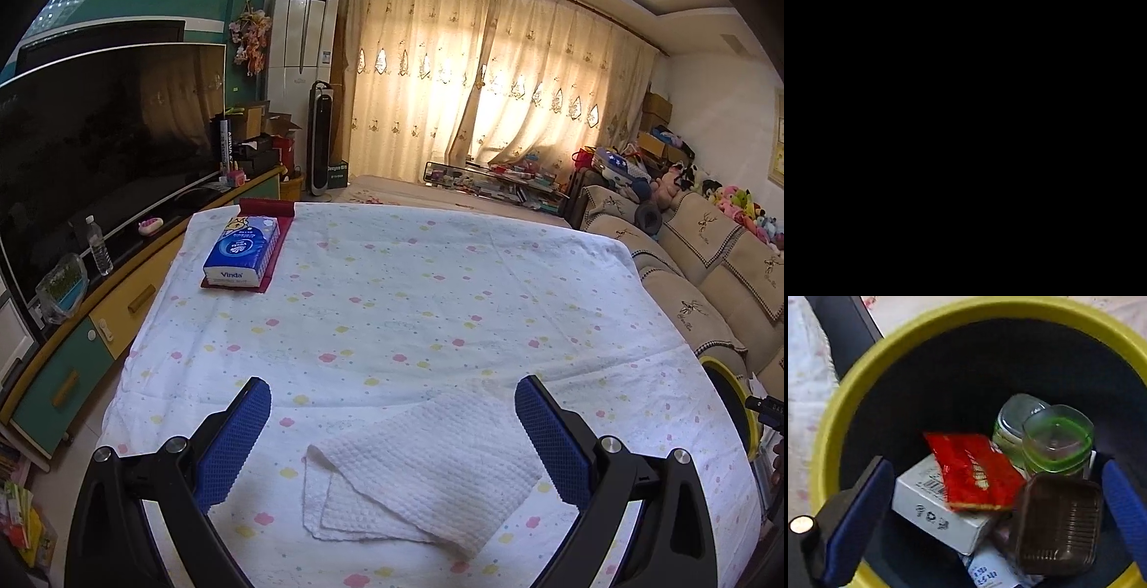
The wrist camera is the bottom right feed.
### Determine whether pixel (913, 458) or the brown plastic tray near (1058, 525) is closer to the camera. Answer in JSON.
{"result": "brown plastic tray near (1058, 525)"}

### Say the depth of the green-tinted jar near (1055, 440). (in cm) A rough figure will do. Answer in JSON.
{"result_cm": 23}

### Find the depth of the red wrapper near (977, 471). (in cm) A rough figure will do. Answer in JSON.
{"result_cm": 23}

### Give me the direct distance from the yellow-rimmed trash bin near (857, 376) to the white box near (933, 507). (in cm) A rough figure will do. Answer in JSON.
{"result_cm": 11}

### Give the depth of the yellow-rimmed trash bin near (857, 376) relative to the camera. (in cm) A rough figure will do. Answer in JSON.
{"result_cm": 21}

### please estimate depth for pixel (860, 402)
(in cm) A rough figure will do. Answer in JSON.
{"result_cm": 21}

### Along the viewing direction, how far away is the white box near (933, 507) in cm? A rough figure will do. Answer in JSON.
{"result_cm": 22}

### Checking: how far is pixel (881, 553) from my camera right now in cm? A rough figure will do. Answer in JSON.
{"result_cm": 19}

